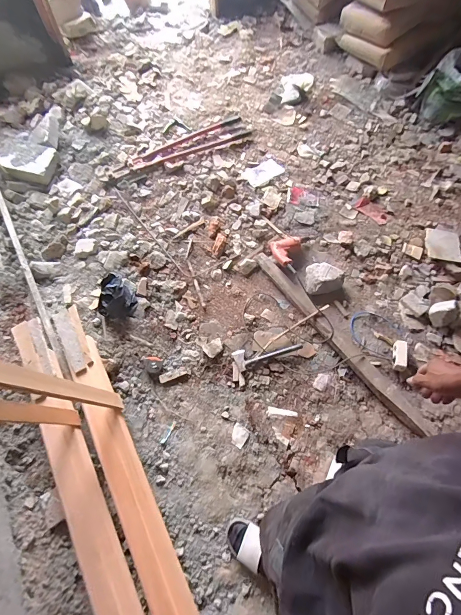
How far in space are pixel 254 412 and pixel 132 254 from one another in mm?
887

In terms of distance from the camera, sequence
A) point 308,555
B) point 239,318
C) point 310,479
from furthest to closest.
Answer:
point 239,318 → point 310,479 → point 308,555

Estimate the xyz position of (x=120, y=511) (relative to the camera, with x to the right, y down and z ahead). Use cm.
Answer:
(-34.9, 64.5, 107.4)

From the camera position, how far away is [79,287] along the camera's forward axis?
1.519 metres

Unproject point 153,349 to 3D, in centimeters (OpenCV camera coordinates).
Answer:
(-31.6, 17.5, 140.0)

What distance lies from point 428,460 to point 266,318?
1.131m

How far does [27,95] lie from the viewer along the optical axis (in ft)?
7.016

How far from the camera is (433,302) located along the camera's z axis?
4.857ft

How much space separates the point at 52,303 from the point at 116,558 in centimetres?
98.9

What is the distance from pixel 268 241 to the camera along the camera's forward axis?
1.580m

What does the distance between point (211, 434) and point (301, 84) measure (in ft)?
6.737

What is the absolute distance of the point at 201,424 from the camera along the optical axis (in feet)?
4.174

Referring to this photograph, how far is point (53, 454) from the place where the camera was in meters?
1.059

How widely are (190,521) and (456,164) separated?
2.092 m

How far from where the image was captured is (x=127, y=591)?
97.4 cm

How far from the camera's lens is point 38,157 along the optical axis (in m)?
1.803

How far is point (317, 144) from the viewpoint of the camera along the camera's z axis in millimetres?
1874

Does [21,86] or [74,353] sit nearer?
[74,353]

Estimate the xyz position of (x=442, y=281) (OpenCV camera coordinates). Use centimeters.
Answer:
(95.6, -11.6, 152.7)

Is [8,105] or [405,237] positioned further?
[8,105]

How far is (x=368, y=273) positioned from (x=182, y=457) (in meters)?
1.109

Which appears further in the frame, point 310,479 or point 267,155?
point 267,155

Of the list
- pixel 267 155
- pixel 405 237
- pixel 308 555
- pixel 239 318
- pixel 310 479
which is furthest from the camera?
pixel 267 155
